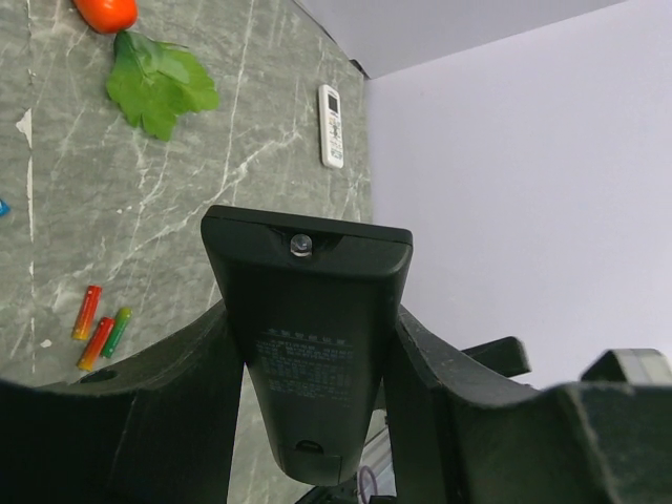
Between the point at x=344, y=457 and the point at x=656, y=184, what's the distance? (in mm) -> approx 704 mm
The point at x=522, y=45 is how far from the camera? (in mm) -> It's roughly 729 mm from the lens.
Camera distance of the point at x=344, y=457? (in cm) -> The point at x=344, y=457 sits about 16.8 cm away.
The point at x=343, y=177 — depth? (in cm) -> Somewhere near 72.8 cm.
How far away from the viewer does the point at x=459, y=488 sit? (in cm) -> 6.1 cm.
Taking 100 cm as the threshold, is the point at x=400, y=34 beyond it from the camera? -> No
